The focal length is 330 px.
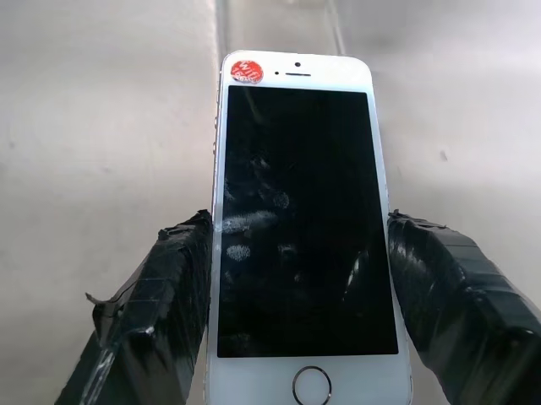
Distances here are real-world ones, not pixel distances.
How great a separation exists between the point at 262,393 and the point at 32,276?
7.9cm

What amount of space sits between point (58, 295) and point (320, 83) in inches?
4.38

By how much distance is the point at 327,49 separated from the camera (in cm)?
15.0

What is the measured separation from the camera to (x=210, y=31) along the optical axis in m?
0.145

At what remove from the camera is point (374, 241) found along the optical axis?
9.8 centimetres

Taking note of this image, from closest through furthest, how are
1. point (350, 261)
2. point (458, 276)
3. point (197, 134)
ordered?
point (458, 276)
point (350, 261)
point (197, 134)

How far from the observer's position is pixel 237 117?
11.2 cm

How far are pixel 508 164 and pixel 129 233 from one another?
15.2cm

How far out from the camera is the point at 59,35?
5.34 inches

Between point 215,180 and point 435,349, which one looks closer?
point 435,349

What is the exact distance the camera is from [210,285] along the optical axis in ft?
0.298

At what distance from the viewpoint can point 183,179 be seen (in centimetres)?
12.0

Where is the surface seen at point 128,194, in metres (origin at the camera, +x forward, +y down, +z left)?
(0.116, -0.003, 0.048)

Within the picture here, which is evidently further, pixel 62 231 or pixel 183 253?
pixel 62 231

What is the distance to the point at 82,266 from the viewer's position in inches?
4.17

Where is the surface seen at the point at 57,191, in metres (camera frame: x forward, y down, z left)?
(0.114, -0.004, 0.072)
